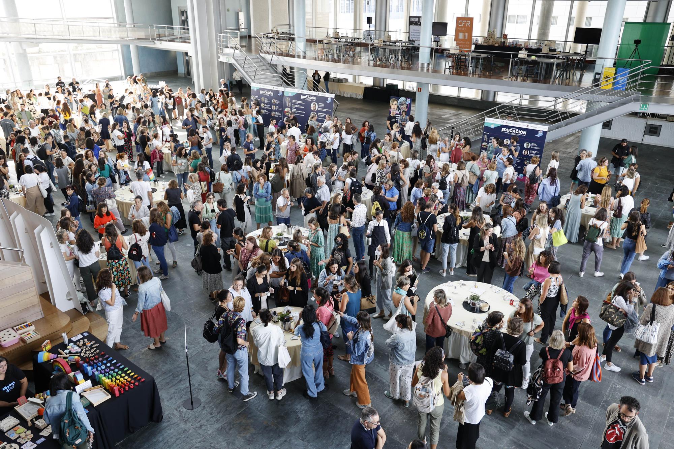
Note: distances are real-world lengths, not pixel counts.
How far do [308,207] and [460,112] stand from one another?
610 inches

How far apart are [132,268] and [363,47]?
1764 cm

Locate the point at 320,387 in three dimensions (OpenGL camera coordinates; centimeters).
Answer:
(-20, -198, -595)

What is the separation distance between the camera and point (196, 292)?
8.14 m

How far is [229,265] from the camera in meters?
8.80

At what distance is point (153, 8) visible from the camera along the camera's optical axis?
29.1 meters

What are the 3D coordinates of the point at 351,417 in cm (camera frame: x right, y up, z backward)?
(17, -222, -562)

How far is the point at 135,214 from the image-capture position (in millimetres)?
8625

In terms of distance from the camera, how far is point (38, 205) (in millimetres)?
10406

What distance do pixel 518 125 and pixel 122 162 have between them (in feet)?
31.8

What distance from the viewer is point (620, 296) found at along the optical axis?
597cm

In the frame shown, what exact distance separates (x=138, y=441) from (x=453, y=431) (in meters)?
3.45

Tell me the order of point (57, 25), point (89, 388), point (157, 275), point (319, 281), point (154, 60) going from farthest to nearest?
point (154, 60) > point (57, 25) > point (157, 275) > point (319, 281) > point (89, 388)

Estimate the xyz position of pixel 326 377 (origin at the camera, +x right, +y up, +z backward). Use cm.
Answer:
(-13, -194, -620)

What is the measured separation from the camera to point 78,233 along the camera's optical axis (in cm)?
709

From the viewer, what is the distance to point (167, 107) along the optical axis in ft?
59.9

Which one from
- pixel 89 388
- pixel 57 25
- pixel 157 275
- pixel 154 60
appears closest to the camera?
pixel 89 388

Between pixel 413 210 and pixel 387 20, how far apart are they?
63.0 feet

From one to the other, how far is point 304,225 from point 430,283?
10.2 ft

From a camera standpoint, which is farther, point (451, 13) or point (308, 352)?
point (451, 13)

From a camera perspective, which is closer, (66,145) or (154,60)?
(66,145)

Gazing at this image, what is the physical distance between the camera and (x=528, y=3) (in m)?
20.6
